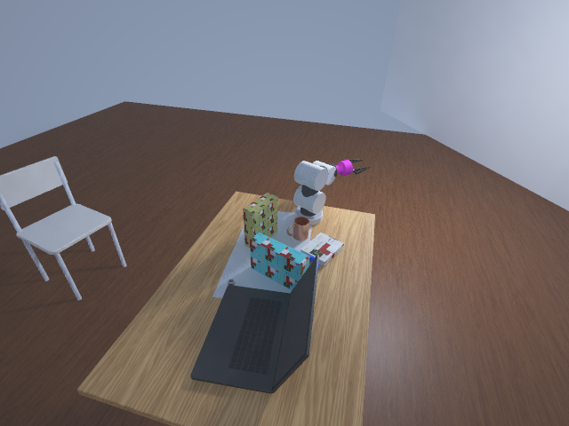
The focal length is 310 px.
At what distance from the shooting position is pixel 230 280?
1192 mm

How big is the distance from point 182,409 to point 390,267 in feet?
6.82

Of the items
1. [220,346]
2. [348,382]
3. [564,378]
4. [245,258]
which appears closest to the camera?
[348,382]

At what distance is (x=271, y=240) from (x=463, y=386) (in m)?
1.51

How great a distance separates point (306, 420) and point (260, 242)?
0.57 m

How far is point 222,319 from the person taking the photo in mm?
1044

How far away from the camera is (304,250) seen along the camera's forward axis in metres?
1.32

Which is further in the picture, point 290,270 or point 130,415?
point 130,415

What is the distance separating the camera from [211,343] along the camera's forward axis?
97.1cm

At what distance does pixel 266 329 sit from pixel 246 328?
2.49 inches

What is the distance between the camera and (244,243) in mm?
1386

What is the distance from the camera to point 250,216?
4.134 ft

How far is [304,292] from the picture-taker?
0.97m

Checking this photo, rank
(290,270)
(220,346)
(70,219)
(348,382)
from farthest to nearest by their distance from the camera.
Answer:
1. (70,219)
2. (290,270)
3. (220,346)
4. (348,382)

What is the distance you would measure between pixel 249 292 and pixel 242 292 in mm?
26

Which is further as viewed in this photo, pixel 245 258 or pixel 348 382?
pixel 245 258

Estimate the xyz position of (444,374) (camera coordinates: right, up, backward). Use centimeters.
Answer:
(93.5, -94.6, -183.6)

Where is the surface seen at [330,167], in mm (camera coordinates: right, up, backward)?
(247, 247, -1697)

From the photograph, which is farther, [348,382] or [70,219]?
[70,219]

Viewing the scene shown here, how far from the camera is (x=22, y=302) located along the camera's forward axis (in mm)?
2193

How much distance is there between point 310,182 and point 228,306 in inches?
24.54

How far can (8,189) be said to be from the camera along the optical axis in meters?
1.99

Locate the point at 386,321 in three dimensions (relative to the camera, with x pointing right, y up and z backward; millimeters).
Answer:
(689, -737, -2131)
